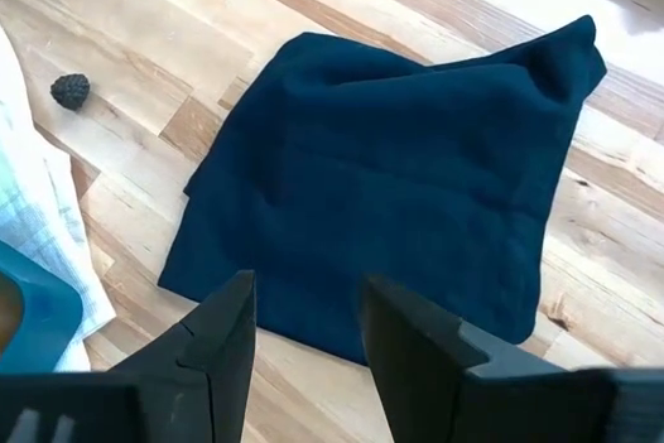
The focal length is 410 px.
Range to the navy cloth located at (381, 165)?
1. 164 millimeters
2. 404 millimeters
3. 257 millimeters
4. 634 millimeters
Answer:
3
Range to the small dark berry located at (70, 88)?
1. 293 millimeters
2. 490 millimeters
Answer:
1
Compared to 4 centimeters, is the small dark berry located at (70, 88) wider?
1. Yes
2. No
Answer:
2
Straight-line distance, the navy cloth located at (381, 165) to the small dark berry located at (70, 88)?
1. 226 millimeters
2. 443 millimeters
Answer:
1
